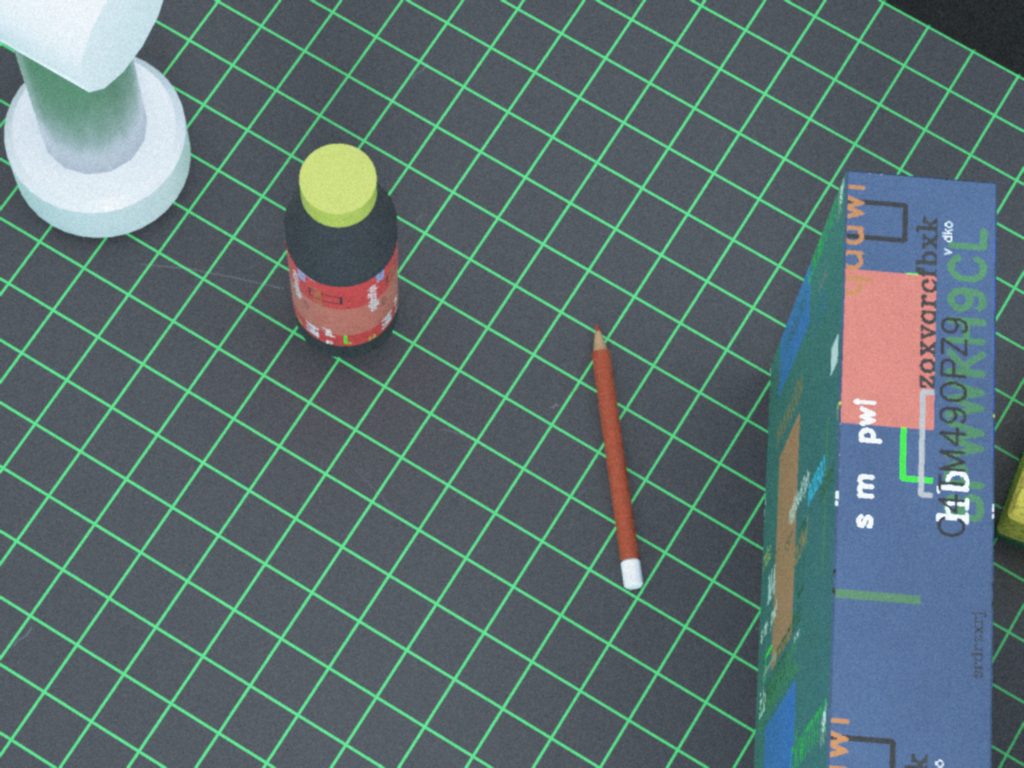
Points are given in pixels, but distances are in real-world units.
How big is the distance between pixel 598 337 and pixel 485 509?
92 mm

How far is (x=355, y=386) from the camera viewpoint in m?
1.100

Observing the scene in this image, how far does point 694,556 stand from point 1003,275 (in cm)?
19.4

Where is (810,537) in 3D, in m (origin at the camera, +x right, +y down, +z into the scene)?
(0.110, 0.057, 0.932)

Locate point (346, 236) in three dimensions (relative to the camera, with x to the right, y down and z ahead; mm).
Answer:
(-65, -58, 997)

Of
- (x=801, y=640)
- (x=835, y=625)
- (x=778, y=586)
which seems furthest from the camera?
(x=778, y=586)

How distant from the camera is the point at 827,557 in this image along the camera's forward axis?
34.76 inches

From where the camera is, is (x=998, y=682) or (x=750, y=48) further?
(x=750, y=48)

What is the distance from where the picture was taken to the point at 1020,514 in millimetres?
1059

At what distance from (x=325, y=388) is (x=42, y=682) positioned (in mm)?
174

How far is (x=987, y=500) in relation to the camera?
0.876 meters

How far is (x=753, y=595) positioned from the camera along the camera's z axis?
1075 millimetres

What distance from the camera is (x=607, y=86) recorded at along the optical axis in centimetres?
115.4

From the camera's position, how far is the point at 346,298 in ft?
3.407

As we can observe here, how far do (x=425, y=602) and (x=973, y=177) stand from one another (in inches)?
12.53

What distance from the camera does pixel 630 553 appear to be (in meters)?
1.070
